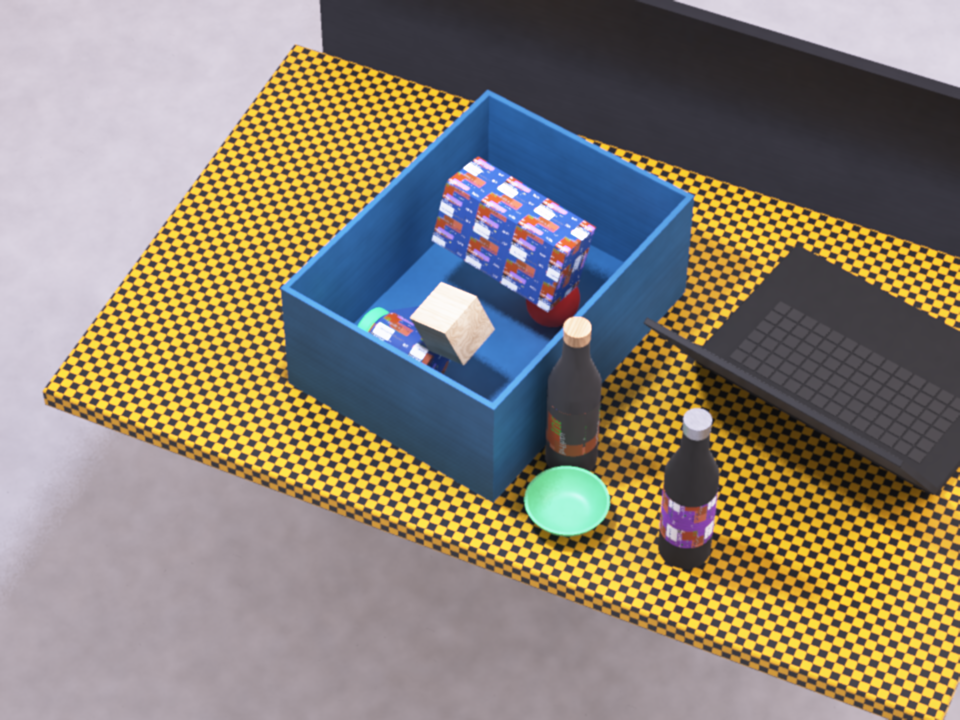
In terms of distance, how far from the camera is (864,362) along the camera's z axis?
123.08 inches

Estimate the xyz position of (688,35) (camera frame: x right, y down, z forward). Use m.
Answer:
(0.262, -0.408, 3.310)

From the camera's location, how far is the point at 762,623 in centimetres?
290.0

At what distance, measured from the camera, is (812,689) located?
287.4cm

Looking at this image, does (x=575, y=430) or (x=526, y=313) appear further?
(x=526, y=313)

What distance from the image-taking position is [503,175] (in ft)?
10.144

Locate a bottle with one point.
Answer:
(689, 496)

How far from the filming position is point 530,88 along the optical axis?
350.3cm

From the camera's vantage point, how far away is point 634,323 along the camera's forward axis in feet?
10.225

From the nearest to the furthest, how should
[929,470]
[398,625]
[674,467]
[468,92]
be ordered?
[674,467] < [929,470] < [468,92] < [398,625]

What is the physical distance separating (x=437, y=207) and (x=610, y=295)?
31.2cm

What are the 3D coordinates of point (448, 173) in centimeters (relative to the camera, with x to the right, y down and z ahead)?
(-3.8, -22.7, 319.9)

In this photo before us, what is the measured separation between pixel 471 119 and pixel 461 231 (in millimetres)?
167

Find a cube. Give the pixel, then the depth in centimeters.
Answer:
(452, 323), 298.4 centimeters

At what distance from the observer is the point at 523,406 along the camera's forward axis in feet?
9.659

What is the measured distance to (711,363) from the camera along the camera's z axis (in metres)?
2.960

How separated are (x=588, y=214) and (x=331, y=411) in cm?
41.0

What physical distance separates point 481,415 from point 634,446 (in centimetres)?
24.3

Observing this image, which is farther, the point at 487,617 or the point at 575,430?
the point at 487,617
